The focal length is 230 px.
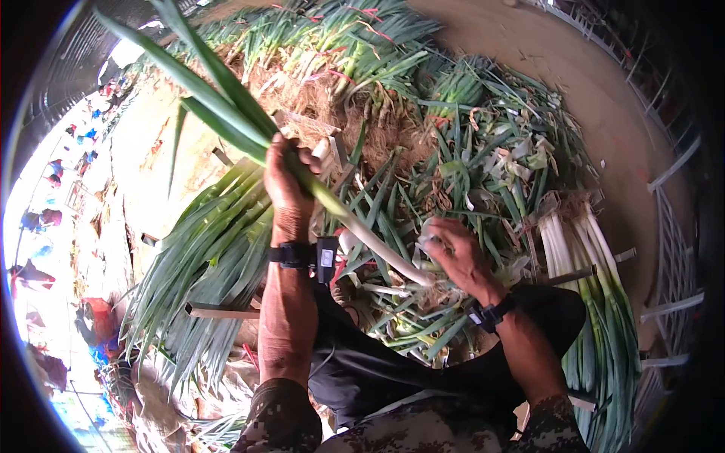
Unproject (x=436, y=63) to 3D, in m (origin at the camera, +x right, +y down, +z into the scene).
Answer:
(0.491, -1.024, 1.148)

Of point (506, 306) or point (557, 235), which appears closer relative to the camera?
point (506, 306)

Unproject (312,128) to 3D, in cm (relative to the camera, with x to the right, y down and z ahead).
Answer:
(-15.3, -31.5, 69.9)

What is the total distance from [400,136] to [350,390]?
3.292 feet

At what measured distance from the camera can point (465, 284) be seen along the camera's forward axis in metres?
0.324

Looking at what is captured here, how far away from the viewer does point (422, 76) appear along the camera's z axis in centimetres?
107.4

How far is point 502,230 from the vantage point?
2.484ft

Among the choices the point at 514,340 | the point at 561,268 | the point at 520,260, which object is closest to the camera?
the point at 514,340

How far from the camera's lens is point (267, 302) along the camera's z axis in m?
0.303

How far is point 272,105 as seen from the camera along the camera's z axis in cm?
119.0

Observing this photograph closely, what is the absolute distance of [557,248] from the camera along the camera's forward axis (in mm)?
516

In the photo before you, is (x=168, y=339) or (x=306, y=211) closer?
(x=306, y=211)

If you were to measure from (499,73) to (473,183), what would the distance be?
3.401 ft

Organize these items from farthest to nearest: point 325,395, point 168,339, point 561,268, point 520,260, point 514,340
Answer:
point 520,260 > point 561,268 > point 168,339 > point 325,395 > point 514,340

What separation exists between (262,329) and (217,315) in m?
0.346

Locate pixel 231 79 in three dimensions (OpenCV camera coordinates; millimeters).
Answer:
(-202, -230, 272)

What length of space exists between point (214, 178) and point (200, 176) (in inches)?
5.08

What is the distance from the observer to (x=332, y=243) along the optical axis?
1.168ft

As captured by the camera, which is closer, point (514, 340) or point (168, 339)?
point (514, 340)

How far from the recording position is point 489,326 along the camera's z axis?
310 millimetres

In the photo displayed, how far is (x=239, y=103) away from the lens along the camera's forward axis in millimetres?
282

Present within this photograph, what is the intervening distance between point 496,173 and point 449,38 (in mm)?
1526

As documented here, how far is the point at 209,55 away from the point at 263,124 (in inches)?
6.88
